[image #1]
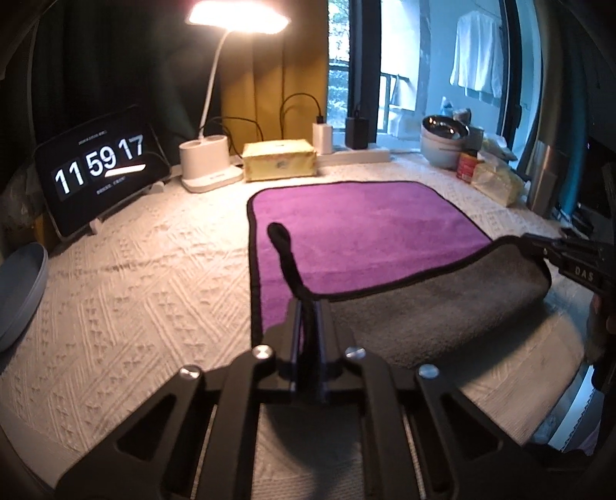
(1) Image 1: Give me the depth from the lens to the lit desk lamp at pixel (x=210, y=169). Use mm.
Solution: 381 mm
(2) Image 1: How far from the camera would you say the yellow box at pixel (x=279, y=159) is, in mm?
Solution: 365 mm
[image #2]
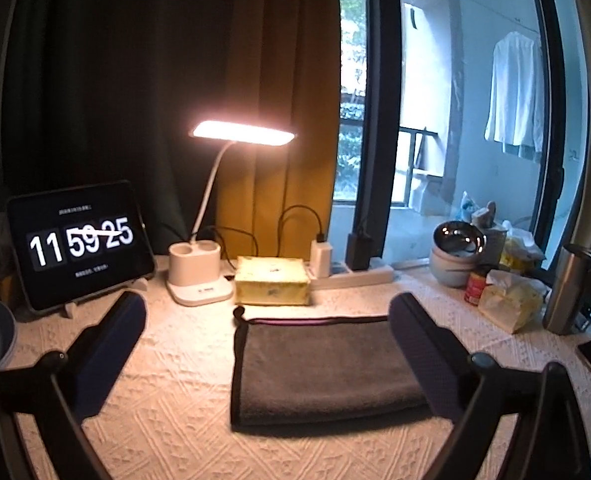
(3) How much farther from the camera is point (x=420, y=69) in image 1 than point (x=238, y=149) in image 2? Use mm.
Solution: 1071 mm
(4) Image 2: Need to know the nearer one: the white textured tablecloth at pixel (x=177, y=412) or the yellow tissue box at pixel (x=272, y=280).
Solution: The white textured tablecloth
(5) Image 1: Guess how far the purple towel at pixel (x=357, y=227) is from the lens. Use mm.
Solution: 262 mm
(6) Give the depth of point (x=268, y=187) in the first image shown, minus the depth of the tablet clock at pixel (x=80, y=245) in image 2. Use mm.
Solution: -57 mm
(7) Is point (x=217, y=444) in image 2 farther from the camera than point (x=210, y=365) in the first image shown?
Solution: Yes
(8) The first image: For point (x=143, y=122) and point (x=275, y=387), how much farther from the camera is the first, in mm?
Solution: 263 mm
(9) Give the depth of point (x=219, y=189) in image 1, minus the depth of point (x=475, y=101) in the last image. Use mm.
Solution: -1589 mm
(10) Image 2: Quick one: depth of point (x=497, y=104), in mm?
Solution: 1588 mm
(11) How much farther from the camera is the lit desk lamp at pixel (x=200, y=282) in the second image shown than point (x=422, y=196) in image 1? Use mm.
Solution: 175 mm
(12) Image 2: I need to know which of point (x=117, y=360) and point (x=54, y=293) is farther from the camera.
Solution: Point (x=54, y=293)
